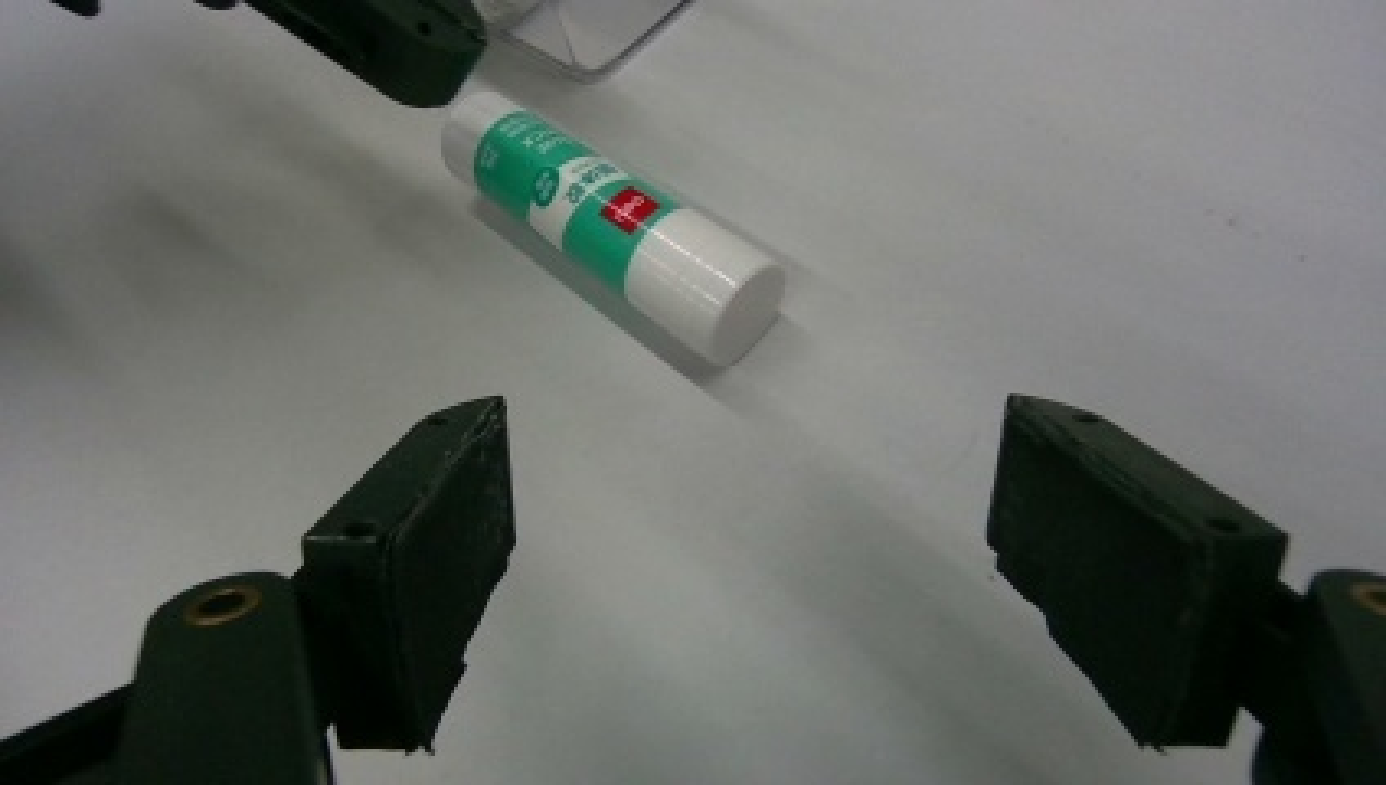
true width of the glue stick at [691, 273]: 0.02 metres
